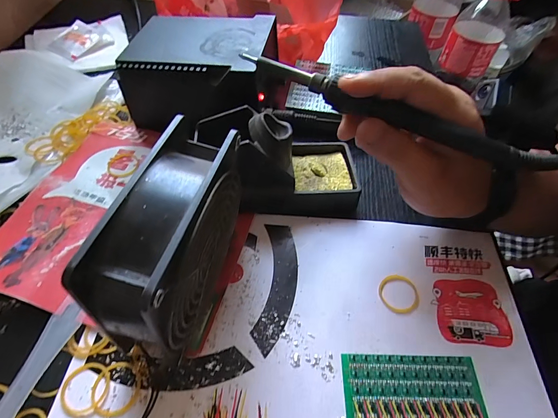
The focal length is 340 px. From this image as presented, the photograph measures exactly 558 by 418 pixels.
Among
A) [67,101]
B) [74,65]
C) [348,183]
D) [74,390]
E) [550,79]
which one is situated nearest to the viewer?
[74,390]

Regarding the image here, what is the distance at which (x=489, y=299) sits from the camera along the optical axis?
0.270 metres

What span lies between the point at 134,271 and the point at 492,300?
267mm

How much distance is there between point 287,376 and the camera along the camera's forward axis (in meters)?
0.232

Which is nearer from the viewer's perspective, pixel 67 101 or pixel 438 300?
pixel 438 300

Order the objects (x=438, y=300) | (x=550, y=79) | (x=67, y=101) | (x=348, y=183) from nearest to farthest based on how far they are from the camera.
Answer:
(x=438, y=300) < (x=348, y=183) < (x=67, y=101) < (x=550, y=79)

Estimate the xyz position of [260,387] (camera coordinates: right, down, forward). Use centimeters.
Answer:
(-1.3, 12.0, 22.7)

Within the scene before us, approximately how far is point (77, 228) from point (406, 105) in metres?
0.271

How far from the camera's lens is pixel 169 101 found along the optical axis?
13.44 inches

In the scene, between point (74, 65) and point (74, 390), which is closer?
point (74, 390)

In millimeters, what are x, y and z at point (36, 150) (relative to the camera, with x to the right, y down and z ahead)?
(-243, -59, 339)

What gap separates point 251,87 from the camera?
1.052 ft

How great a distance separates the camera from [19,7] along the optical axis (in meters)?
0.528

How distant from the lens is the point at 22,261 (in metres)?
0.257

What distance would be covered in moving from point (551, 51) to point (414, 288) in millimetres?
1193

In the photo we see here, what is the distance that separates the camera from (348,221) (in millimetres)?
312

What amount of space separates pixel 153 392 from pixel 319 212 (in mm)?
192

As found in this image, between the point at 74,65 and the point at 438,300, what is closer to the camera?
the point at 438,300

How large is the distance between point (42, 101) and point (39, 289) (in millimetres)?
248

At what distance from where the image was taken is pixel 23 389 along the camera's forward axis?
0.722 ft

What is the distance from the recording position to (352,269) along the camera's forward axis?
0.284 m

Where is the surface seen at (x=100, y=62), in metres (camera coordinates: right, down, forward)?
(-0.229, -0.188, 0.434)

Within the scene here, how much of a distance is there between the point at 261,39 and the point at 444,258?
10.48 inches
